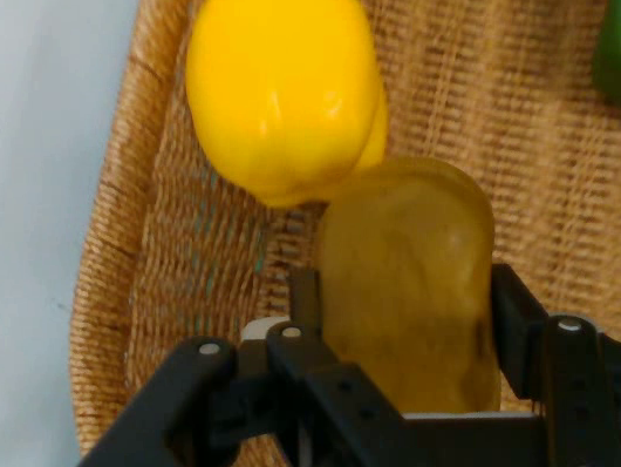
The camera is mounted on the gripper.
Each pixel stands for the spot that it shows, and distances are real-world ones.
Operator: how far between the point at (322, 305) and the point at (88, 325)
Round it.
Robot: Looks like 10 cm.
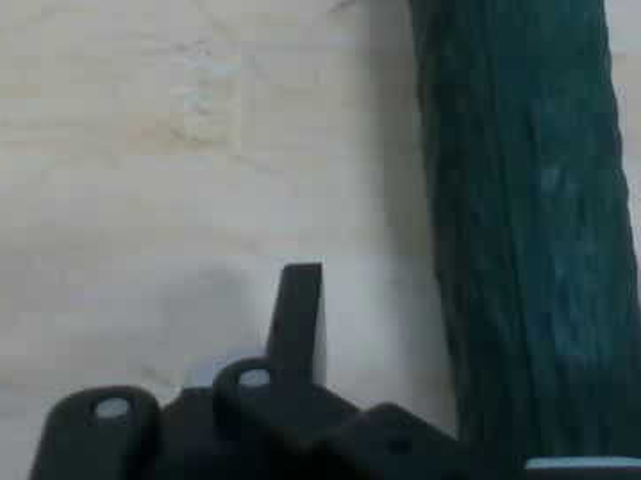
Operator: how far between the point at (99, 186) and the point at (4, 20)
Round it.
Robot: Looks like 4 cm.
